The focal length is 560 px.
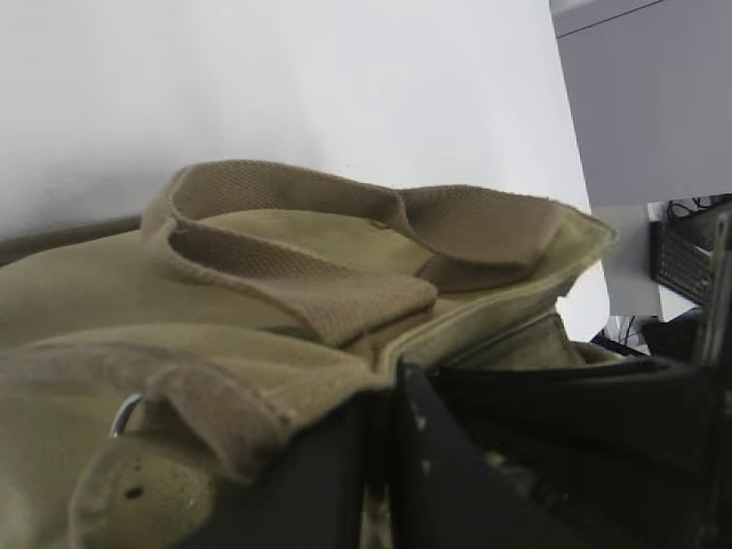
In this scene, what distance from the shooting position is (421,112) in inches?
15.74

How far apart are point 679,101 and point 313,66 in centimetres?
87.9

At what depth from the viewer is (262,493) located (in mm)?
73

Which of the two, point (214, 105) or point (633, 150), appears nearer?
point (214, 105)

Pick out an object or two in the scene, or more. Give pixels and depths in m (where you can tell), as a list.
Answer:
- bag (228, 286)
- grey cabinet (641, 102): 1.016 m
- small metal ring (120, 413)

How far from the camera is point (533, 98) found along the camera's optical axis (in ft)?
1.743

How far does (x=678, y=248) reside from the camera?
1.211 m

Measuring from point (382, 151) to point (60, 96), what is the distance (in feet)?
0.626

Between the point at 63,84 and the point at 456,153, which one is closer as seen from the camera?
the point at 63,84

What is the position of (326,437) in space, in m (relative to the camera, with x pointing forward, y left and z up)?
(0.087, 0.007, -0.028)

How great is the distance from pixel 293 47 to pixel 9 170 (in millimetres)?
157

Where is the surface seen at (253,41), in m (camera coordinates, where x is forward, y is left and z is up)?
(0.292, 0.060, 0.112)

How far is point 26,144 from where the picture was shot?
0.222 metres

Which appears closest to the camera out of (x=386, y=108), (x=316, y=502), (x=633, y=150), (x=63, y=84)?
(x=316, y=502)

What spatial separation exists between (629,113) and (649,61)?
0.097 m

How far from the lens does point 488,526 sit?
63 mm

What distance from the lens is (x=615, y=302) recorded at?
4.342ft

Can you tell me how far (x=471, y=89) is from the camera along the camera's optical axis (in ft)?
1.482
